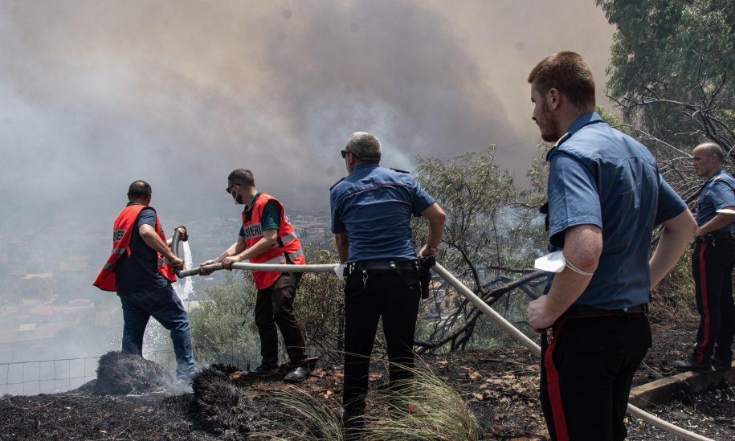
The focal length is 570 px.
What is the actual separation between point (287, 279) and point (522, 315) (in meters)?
9.65

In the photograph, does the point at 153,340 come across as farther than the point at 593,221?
Yes

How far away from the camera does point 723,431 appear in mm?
3607

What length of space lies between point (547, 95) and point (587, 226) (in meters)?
0.55

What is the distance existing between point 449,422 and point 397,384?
1.44 feet

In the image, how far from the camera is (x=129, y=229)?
4853 millimetres

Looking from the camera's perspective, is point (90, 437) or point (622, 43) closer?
point (90, 437)

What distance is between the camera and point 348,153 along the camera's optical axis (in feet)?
11.0

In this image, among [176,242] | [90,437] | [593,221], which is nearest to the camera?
[593,221]

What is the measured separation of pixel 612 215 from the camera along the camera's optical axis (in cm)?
173

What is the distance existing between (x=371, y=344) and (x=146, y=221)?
267 cm

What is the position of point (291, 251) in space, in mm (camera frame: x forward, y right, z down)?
(4734, -638, 256)

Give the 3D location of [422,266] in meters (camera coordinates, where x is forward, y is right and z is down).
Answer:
(3.32, 0.32, 0.27)

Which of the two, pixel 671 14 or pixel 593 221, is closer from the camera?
pixel 593 221

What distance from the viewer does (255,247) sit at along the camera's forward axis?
177 inches

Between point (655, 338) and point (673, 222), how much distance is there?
4.11 m

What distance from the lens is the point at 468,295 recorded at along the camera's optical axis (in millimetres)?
3211

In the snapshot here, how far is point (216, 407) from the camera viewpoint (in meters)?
3.29

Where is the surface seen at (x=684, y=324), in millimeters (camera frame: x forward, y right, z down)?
(6281, 3534, 1164)

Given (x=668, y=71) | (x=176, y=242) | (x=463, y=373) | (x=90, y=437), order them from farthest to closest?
1. (x=668, y=71)
2. (x=176, y=242)
3. (x=463, y=373)
4. (x=90, y=437)

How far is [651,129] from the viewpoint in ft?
68.6

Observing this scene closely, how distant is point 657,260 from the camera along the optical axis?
215 centimetres

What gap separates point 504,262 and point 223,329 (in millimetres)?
18212
